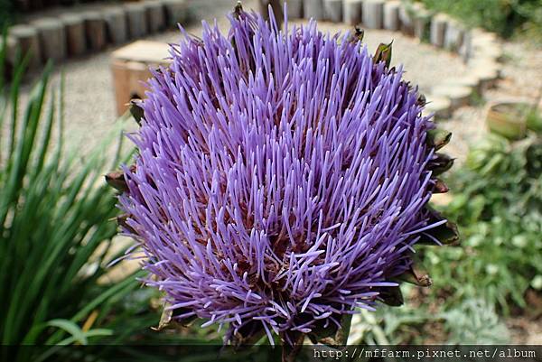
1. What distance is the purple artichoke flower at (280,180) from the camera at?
40.0cm
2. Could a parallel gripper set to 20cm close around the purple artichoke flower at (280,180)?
yes
